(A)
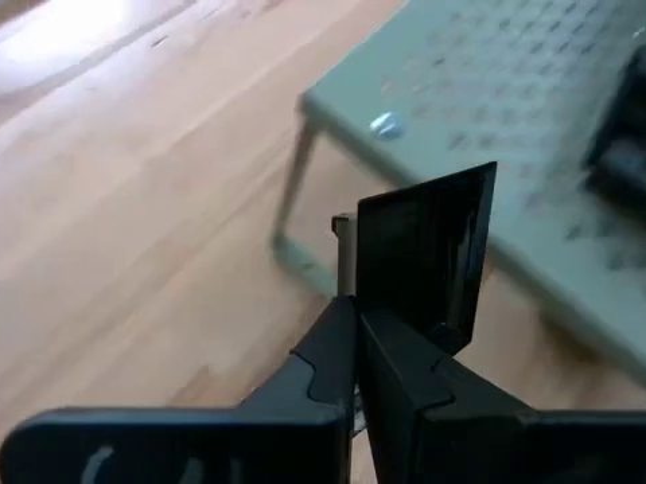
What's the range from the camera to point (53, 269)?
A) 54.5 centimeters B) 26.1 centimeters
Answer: B
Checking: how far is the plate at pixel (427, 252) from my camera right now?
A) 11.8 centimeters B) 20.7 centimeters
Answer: A
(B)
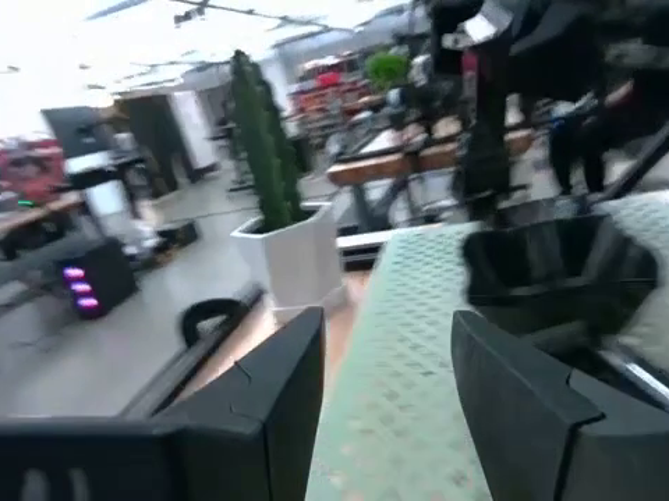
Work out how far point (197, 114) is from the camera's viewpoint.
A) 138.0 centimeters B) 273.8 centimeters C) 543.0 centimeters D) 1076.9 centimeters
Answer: C
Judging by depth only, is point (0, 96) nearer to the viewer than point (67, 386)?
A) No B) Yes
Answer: A
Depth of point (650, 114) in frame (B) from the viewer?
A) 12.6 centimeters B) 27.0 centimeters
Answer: B
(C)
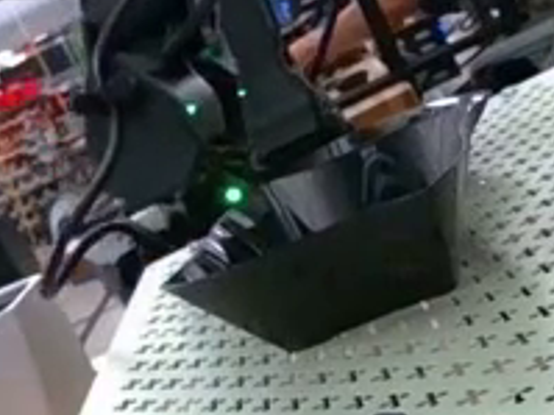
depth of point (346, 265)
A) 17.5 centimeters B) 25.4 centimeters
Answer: B
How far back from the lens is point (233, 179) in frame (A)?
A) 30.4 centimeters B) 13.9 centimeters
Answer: A
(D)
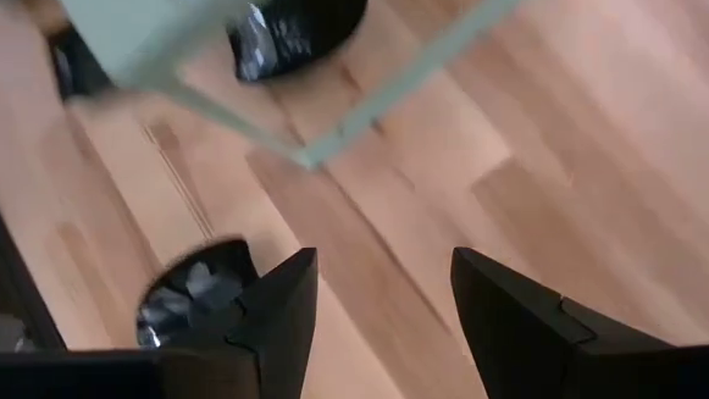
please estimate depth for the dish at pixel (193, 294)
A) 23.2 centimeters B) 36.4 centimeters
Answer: A
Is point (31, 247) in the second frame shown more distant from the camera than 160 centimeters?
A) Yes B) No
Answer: A
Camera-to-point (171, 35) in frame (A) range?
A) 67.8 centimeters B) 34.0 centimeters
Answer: B
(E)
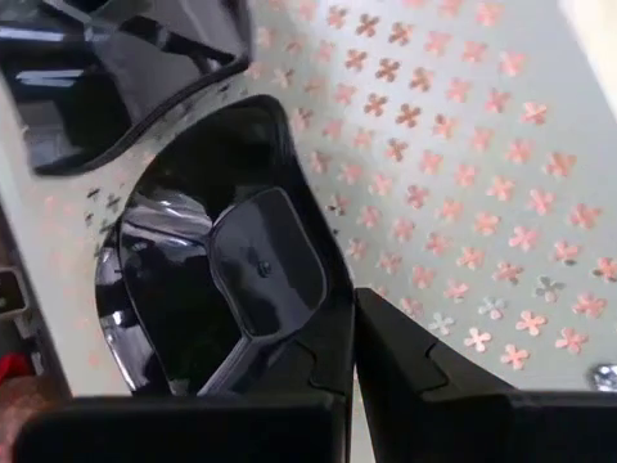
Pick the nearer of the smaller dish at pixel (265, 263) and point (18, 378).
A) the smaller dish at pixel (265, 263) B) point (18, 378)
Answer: A
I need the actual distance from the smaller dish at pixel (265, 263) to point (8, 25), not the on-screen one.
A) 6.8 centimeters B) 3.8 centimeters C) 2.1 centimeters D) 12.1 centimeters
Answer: D
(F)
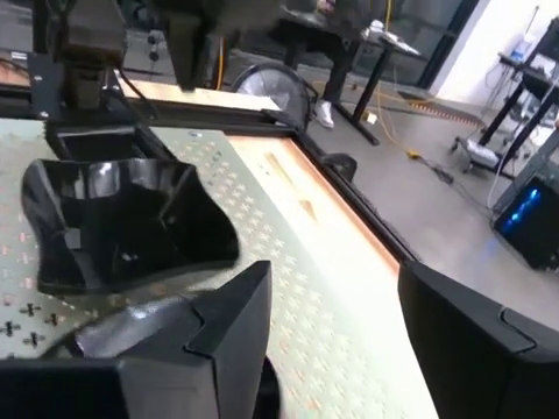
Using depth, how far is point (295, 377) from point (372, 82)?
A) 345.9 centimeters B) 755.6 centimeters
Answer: A
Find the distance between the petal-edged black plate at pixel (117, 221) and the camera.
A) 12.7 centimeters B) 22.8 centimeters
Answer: B
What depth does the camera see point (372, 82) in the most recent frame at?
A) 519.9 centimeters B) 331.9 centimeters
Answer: B
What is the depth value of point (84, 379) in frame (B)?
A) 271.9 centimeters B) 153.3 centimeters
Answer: A
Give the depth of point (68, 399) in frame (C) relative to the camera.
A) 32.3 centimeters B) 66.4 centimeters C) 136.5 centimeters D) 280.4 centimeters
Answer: B
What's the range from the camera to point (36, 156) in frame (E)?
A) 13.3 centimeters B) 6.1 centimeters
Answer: A
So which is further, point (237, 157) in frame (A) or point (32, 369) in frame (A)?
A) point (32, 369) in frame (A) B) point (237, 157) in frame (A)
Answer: B
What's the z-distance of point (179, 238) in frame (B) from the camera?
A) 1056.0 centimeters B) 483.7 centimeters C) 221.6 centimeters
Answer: B
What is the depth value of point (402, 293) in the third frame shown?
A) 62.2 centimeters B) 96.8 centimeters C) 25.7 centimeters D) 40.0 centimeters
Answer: C
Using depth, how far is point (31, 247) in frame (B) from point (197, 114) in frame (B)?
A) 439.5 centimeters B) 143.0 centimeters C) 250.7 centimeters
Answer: C
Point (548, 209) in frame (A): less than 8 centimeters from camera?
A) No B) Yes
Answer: A
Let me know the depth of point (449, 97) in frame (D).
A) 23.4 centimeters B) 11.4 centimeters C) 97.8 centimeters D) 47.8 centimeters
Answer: A
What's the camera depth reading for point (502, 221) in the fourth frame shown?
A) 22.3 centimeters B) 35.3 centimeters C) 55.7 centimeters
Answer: A
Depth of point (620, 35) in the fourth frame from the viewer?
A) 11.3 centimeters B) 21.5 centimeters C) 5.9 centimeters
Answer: B
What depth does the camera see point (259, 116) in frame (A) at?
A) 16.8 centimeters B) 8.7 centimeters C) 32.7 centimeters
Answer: C
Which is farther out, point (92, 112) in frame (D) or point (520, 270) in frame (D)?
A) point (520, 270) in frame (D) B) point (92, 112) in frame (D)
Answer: B
